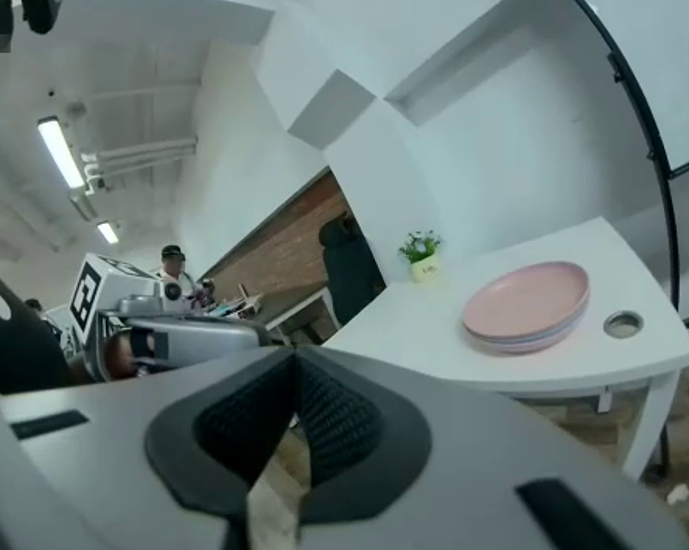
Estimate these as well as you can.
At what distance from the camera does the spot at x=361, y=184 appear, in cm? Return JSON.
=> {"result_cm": 104.9}
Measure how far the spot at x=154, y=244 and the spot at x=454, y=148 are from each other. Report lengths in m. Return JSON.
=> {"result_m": 5.589}
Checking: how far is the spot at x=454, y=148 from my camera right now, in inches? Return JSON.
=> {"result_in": 34.8}
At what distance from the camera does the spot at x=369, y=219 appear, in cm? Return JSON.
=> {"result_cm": 111.8}
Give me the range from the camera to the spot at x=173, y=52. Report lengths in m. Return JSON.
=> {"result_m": 1.129}
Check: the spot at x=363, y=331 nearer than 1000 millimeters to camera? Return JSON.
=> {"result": true}
